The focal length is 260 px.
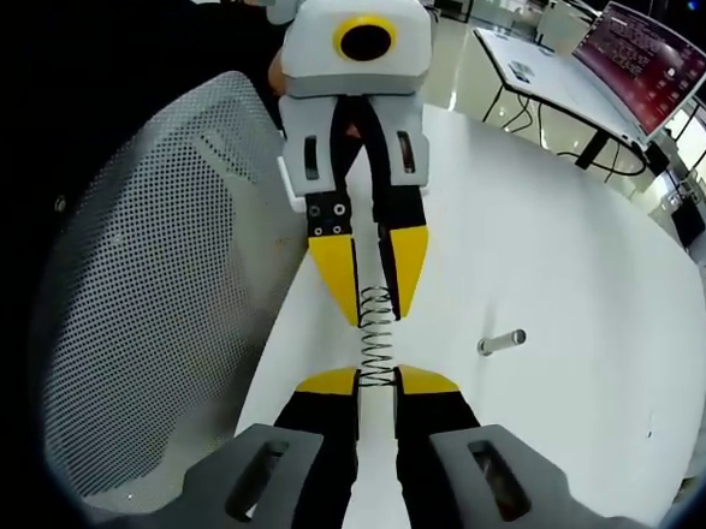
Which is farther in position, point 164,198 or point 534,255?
point 534,255

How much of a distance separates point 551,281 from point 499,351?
0.368 ft

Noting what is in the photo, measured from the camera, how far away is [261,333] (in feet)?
0.776

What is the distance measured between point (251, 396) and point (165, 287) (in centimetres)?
11.4

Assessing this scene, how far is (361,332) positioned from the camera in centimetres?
21.1

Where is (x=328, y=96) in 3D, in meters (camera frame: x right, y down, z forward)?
(-0.014, -0.091, 0.116)

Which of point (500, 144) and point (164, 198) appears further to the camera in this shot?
point (500, 144)

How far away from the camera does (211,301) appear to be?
0.608 feet

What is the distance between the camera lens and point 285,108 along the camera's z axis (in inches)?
4.54

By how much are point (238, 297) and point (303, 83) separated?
6.93 inches

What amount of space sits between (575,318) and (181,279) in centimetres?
38.7

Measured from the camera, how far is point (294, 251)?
249 mm

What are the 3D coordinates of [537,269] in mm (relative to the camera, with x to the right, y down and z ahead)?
(206, 7, 232)

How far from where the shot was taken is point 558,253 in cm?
24.1

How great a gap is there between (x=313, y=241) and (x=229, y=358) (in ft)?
0.523

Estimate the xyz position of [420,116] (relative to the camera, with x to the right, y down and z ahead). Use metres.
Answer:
(0.038, -0.086, 0.125)

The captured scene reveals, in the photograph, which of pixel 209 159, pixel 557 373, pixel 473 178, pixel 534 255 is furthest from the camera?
pixel 473 178

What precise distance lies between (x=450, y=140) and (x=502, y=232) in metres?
0.168

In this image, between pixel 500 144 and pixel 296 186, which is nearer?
pixel 296 186

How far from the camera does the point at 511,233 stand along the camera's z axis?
9.96 inches

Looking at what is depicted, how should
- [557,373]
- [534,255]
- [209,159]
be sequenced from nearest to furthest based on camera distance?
1. [209,159]
2. [557,373]
3. [534,255]

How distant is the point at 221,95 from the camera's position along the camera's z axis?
5.51 inches

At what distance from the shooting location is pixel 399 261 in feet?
0.413
